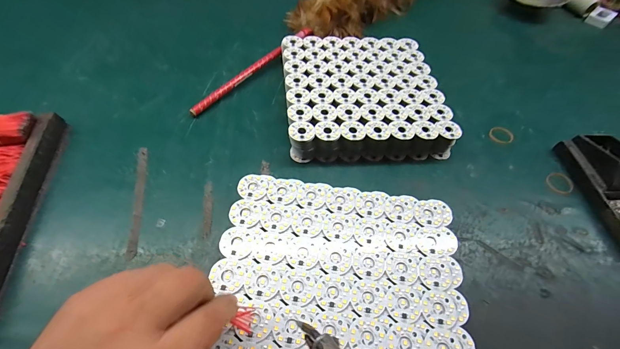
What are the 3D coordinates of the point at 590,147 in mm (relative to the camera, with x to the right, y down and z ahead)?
(364, -35, 385)

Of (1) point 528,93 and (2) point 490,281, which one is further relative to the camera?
(1) point 528,93

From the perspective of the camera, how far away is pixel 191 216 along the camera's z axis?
317 mm

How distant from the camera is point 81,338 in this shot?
0.492 feet

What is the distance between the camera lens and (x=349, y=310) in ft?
0.819

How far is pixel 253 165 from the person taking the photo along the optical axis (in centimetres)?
36.2

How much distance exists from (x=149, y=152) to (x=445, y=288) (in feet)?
1.173

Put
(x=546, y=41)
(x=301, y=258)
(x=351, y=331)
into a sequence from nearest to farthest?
(x=351, y=331), (x=301, y=258), (x=546, y=41)

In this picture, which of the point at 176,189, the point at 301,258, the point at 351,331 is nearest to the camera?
the point at 351,331

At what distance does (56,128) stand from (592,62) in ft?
3.026

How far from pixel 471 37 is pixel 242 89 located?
17.70 inches

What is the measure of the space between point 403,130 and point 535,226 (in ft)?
0.617

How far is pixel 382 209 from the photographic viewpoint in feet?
1.006

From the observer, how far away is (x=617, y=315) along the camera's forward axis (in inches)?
11.58

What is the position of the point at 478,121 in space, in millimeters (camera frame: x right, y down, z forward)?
(251, -79, 442)

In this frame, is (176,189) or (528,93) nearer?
(176,189)

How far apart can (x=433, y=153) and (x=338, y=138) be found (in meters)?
0.140

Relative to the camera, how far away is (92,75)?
1.415ft

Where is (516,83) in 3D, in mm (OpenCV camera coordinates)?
(345, -153, 496)

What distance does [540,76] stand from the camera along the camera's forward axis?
0.516 metres

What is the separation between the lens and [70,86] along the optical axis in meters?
0.413

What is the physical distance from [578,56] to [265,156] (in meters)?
0.680

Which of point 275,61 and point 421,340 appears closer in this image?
point 421,340
